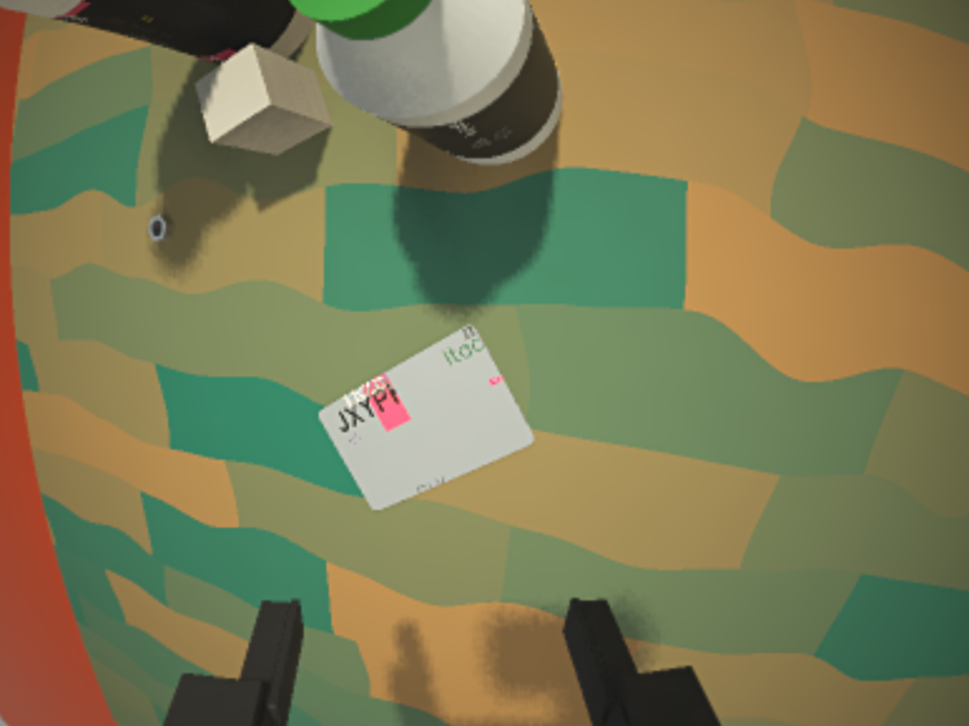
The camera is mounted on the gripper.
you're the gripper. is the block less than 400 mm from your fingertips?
Yep.
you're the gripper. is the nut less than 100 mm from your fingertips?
Nope.
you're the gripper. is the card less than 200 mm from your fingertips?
Yep.
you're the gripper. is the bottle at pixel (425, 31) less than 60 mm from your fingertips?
Nope.
